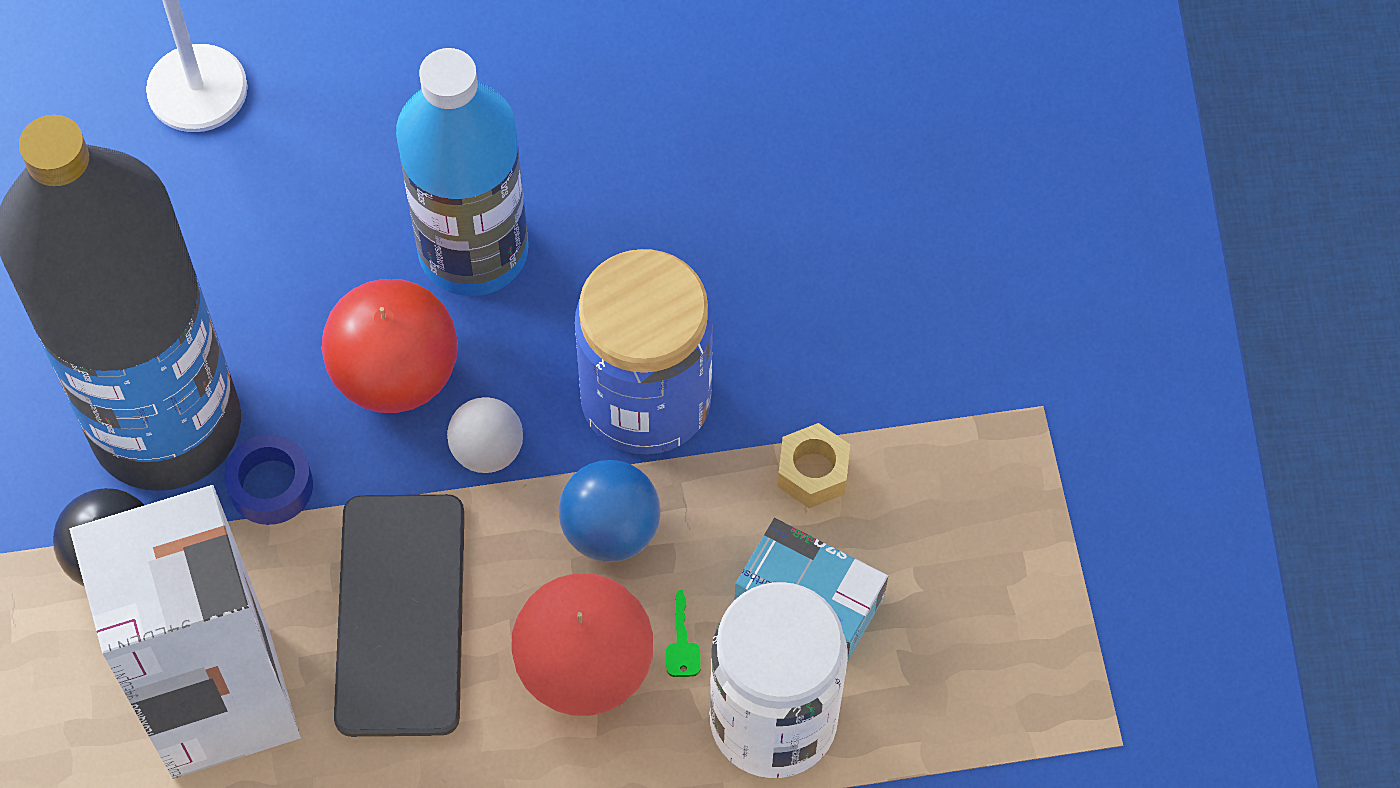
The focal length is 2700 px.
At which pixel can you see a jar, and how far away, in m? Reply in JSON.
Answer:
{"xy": [644, 351], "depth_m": 1.444}

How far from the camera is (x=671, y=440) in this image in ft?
5.028

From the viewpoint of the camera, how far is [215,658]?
1.335 metres

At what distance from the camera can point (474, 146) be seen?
1.461m

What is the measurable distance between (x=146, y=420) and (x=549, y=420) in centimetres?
23.5

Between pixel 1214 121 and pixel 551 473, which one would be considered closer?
pixel 551 473

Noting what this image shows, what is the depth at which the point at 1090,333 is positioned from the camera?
158.4cm

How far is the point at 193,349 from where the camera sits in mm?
1430

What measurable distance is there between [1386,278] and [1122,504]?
0.924 metres

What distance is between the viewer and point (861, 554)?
4.991 feet

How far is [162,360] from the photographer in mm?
1408

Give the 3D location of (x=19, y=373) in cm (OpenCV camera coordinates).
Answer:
(-39.5, -1.2, 156.9)

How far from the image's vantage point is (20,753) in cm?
146.8

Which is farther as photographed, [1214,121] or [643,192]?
[1214,121]

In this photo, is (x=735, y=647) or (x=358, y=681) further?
(x=358, y=681)

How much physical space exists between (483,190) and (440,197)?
2.4 centimetres

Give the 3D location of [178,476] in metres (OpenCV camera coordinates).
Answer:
(-0.294, 0.047, 1.525)

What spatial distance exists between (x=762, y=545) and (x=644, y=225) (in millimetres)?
233

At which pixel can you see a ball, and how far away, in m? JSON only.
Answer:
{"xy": [609, 511], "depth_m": 1.473}
